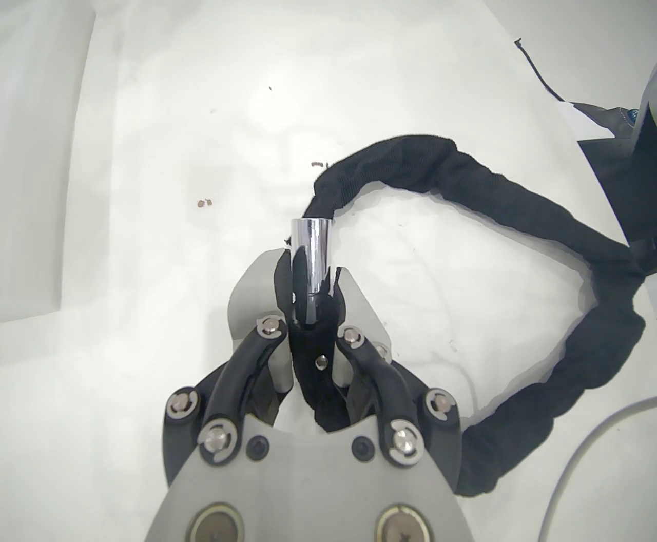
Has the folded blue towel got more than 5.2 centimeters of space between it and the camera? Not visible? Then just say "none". none
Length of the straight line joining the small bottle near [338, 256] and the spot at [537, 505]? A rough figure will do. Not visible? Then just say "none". none
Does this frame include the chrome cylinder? yes
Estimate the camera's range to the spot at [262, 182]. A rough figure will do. about 16 centimeters
